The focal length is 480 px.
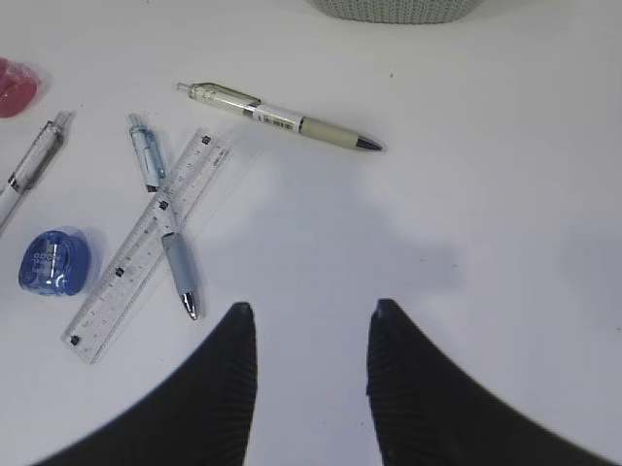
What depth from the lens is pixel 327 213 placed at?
0.984ft

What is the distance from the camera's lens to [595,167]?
28.6 cm

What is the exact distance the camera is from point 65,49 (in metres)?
0.36

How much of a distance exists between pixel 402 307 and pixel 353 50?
0.580 ft

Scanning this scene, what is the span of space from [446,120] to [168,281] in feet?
0.67

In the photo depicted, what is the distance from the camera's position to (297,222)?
0.986 ft

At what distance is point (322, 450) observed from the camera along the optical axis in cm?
26.3

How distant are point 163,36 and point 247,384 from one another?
1.036 feet

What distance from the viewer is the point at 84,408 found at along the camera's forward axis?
0.29 m

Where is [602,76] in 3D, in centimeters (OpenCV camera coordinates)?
(18.2, -8.7, 30.1)

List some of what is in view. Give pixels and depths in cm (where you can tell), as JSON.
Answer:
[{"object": "blue sharpener", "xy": [56, 262], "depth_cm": 29.6}, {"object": "ruler", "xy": [146, 249], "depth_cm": 30.6}, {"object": "basket", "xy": [394, 9]}, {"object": "green-grip pen", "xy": [283, 117], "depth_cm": 31.4}]

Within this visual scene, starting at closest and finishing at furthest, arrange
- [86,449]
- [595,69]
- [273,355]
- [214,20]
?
1. [86,449]
2. [273,355]
3. [595,69]
4. [214,20]

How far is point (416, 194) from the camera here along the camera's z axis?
295mm

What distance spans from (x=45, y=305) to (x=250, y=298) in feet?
0.44

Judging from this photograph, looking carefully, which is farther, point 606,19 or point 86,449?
point 606,19

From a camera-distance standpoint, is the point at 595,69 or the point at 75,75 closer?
the point at 595,69

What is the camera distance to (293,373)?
27.6 cm

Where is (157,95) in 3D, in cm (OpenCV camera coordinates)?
(-11.0, -8.4, 34.1)
